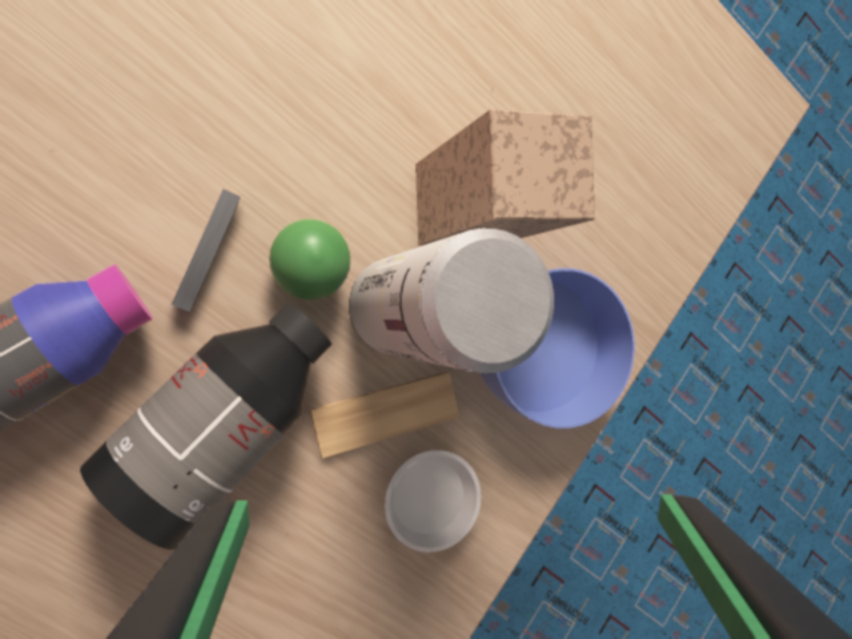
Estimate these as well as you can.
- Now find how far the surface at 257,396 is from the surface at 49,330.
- 8.7 cm
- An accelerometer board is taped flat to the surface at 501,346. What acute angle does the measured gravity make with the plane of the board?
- 90°
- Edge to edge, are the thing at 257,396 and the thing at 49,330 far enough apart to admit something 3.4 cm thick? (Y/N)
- N
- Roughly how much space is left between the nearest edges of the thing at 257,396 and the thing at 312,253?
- 0.5 cm
